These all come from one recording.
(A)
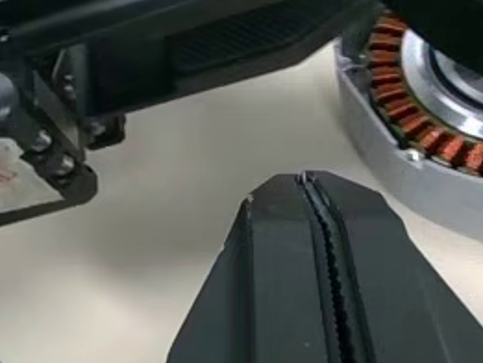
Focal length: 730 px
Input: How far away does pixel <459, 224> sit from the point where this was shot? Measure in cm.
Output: about 18.0 cm
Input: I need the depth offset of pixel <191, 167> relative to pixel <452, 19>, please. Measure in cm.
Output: about 9.1 cm
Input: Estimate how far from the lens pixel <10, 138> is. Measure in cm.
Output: about 11.7 cm
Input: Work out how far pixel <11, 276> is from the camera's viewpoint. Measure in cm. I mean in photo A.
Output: about 20.8 cm
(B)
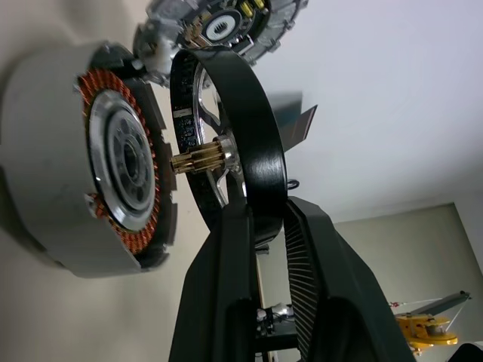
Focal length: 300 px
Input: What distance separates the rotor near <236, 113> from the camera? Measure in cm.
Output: about 8.9 cm
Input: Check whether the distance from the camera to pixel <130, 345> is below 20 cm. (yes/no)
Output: yes
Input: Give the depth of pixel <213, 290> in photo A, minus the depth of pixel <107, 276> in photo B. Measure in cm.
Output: -3.8 cm
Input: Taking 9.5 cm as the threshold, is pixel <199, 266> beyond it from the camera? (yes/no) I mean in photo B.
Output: no
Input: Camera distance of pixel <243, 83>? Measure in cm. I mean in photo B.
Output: about 9.3 cm
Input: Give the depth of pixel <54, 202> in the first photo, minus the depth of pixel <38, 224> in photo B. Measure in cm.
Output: 5.0 cm
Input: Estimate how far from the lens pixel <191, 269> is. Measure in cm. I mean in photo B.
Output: about 7.0 cm
